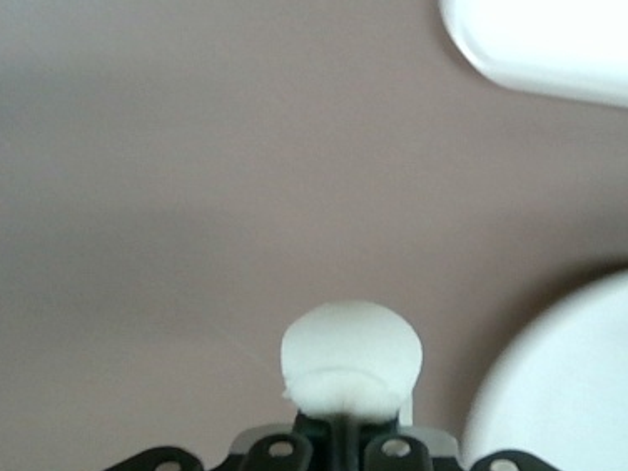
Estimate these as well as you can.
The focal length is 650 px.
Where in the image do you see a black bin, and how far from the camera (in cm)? No black bin in view, so I can't say.
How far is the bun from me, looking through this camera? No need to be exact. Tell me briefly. The depth at the bun is 14 centimetres.
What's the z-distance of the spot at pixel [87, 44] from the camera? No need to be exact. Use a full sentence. The photo places the spot at pixel [87, 44] at a depth of 30 centimetres.
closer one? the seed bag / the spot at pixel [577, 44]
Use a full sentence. I can't tell, because I don't see any seed bag.
